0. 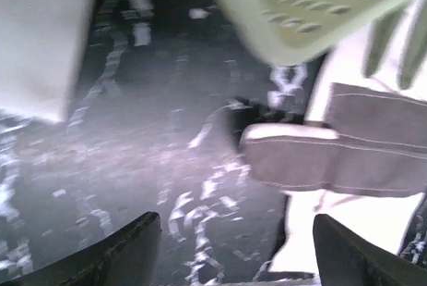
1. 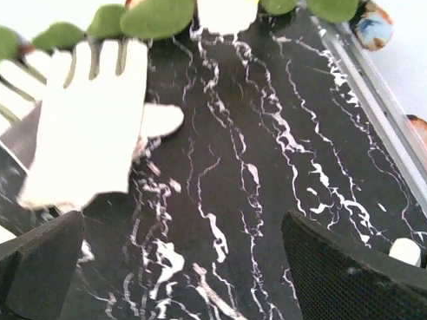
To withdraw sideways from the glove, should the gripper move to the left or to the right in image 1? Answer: right
